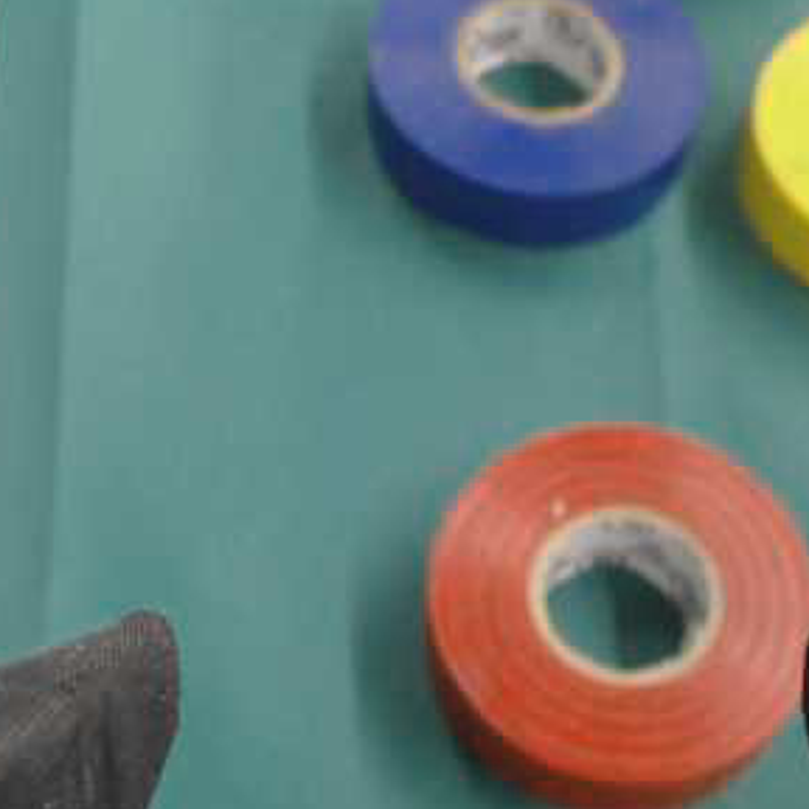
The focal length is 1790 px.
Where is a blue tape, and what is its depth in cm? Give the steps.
Position in the image: (487, 167)
Opposite edges: (369, 88), (706, 88)
Span in the image = 706 - 369 = 337 px
True span ≈ 7.3 cm
Distance = focal length * true span / span in the image = 1790 * 7.3 / 337 = 38.8 cm
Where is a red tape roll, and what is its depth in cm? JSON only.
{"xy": [599, 740], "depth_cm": 31.8}
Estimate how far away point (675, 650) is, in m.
0.346
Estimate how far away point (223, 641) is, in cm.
33.8
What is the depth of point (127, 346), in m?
0.365
